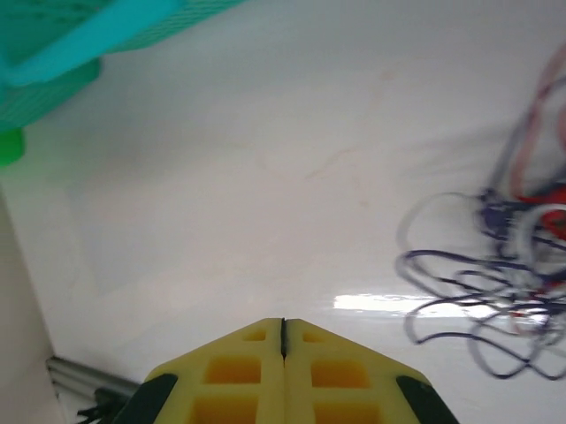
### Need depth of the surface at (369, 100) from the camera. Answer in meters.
Roughly 0.203 m.

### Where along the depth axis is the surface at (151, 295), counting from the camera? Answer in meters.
Roughly 0.392 m.

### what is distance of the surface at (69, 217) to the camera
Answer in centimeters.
Roughly 47.2 cm.

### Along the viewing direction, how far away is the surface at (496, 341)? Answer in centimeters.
Roughly 19.2 cm.

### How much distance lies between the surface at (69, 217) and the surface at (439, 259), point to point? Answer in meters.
Roughly 0.468 m.

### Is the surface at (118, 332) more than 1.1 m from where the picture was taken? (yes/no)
No.

